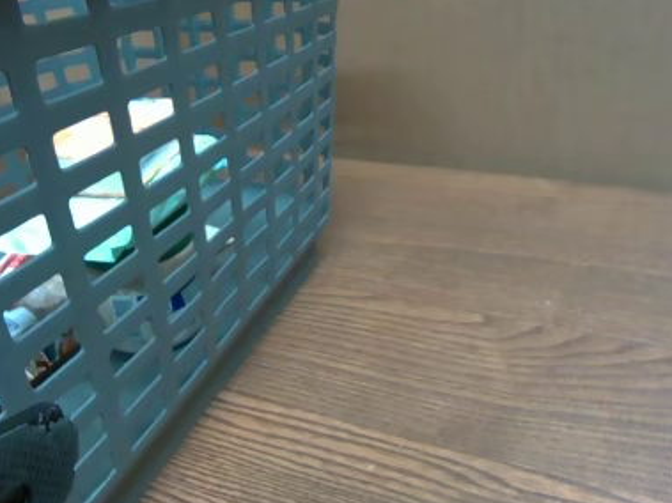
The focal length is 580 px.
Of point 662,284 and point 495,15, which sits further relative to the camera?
point 495,15

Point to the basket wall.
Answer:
[31,232]

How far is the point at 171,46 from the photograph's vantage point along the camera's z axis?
24.1cm

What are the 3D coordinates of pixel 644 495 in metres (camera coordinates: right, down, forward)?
(0.157, 0.124, 0.285)

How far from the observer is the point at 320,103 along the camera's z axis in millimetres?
431

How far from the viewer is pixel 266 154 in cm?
34.7

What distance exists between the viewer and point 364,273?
48.6cm

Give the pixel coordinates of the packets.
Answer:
(109,248)

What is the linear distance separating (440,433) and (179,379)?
0.149 metres

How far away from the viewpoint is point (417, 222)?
560 mm

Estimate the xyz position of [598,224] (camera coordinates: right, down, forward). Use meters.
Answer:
(0.248, -0.026, 0.529)

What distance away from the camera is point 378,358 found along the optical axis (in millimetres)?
393

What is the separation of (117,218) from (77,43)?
0.069 m

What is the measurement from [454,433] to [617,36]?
42.8 centimetres

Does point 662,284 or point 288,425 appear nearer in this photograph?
point 288,425

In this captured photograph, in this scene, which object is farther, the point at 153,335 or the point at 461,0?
the point at 461,0

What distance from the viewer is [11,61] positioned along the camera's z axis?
0.571 feet

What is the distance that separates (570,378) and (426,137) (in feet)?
1.266

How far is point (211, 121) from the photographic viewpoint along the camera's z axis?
29.7cm
